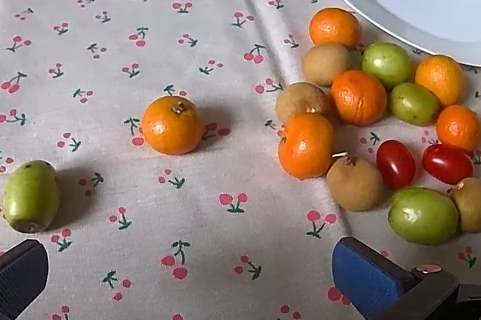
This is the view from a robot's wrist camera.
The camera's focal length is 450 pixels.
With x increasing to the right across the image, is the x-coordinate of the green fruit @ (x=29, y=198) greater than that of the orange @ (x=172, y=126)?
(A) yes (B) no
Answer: (B) no
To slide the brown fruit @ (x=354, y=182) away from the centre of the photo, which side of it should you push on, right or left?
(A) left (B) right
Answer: (A) left
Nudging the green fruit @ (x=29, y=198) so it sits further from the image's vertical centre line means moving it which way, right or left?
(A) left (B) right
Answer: (A) left
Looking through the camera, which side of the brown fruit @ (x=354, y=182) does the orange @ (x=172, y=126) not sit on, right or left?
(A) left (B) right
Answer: (B) right
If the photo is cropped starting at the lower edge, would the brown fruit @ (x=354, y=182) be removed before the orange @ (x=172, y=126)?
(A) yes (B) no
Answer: (A) yes
